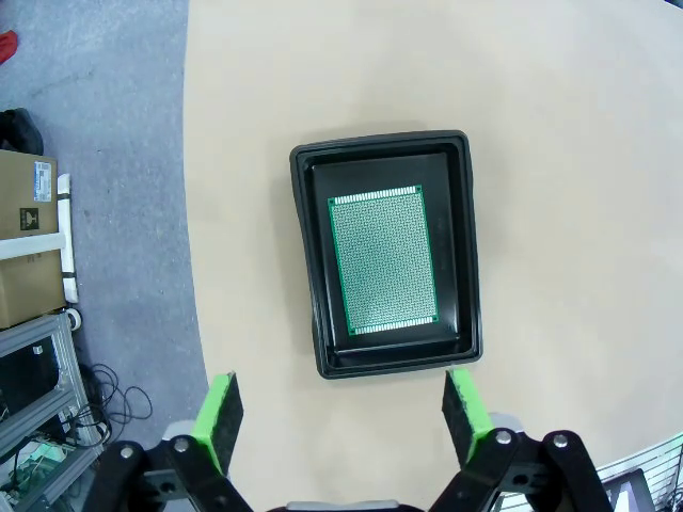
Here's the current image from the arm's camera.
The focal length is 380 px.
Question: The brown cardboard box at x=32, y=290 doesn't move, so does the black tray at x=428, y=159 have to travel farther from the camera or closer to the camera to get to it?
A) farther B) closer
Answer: A)

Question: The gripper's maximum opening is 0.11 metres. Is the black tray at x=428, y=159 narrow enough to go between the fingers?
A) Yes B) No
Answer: B)

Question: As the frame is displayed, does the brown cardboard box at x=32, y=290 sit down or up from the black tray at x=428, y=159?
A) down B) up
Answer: A)

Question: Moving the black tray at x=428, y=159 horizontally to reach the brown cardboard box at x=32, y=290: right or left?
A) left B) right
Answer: A)

